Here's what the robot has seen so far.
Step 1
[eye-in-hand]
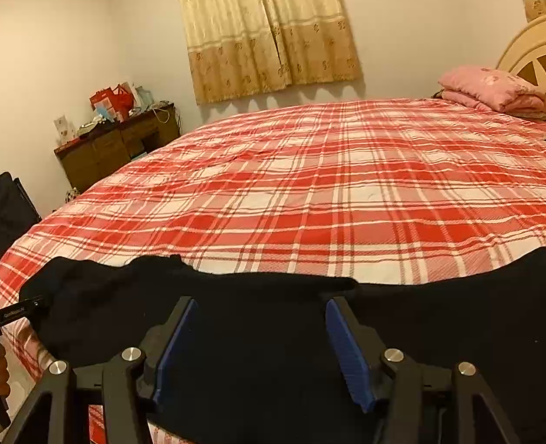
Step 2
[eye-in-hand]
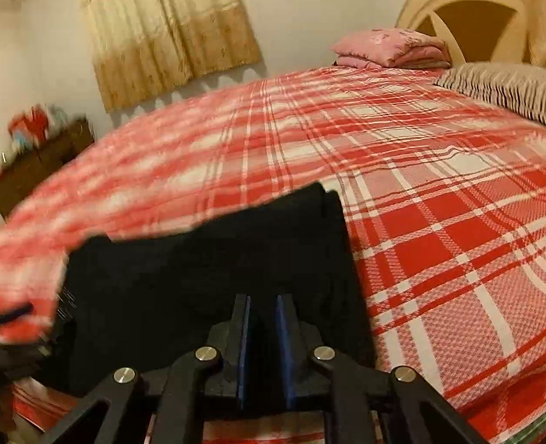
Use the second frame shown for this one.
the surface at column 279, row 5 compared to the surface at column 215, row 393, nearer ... surface at column 215, row 393
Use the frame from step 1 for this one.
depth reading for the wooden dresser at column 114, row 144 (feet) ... 6
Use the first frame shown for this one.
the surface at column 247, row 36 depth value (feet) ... 6
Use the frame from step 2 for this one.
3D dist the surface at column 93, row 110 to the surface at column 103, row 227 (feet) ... 9
